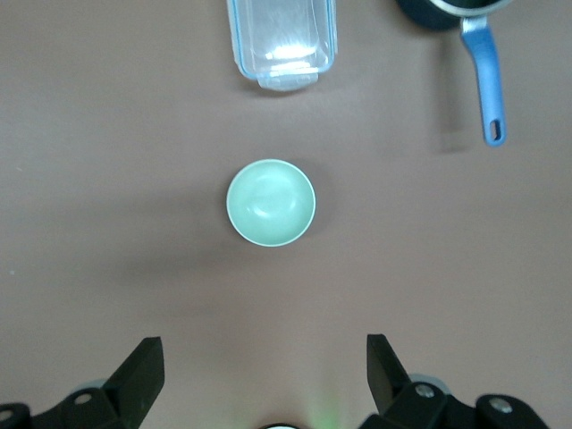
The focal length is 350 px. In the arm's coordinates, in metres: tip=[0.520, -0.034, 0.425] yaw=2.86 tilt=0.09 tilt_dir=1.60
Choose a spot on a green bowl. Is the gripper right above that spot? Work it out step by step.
Green bowl: at (271, 197)
Spot straight below the gripper: (272, 203)
Gap right in the image ≈ -0.002 m
Gap up in the image ≈ 0.010 m
Image right, in the arm's axes = (cos(yaw), sin(yaw)) = (cos(2.86), sin(2.86)) = (-0.961, 0.278)
Image up, in the arm's axes = (-sin(yaw), cos(yaw)) = (-0.278, -0.961)
Move = gap right × image right + gap up × image up = -0.002 × (-0.961, 0.278) + 0.010 × (-0.278, -0.961) = (-0.001, -0.010) m
Target = tip + move = (0.520, -0.034) + (-0.001, -0.010) = (0.519, -0.044) m
Length of the move = √((-0.001)² + (-0.010)²) = 0.010 m
Lined up (within 0.02 m)? 0.010 < 0.02, so yes
